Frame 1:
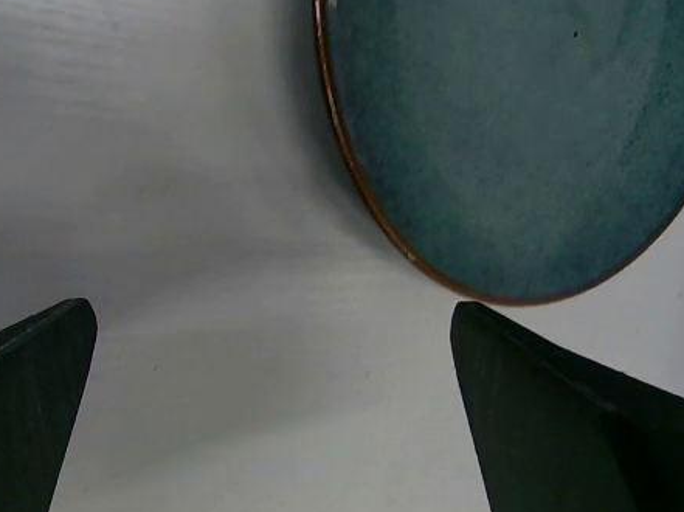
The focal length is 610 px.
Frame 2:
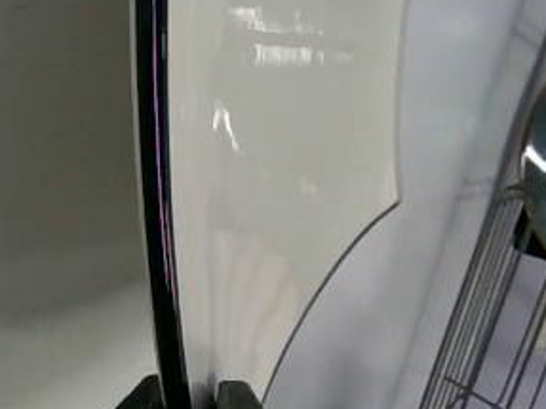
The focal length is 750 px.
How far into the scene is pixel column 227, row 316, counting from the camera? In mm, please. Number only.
162
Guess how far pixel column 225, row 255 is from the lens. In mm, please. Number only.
160
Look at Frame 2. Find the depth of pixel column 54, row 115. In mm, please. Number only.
162
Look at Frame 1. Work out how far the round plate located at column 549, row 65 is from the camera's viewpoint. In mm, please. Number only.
232
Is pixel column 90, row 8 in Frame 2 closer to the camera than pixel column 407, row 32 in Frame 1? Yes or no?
Yes.
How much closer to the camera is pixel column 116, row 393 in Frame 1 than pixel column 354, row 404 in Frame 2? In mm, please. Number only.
267
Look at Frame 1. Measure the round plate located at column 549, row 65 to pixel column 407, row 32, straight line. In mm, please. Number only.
69
